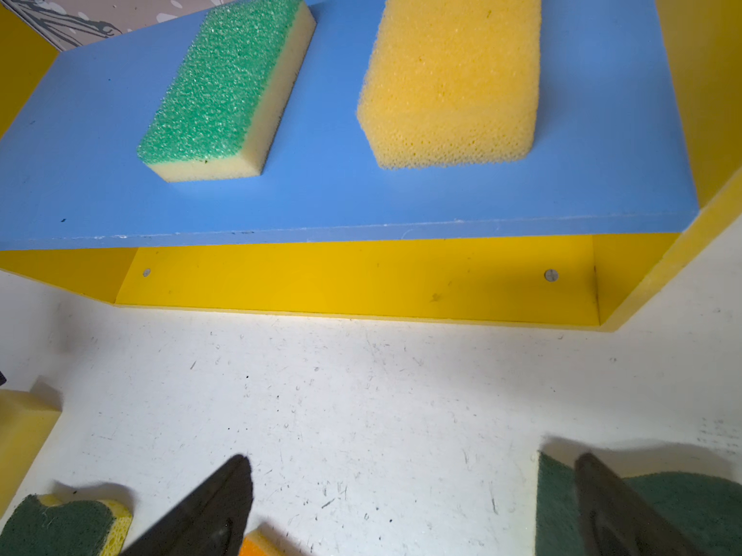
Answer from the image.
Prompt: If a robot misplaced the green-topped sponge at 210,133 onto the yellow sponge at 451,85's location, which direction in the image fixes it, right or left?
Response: left

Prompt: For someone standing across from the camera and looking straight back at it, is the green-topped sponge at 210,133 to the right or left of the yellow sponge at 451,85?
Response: right

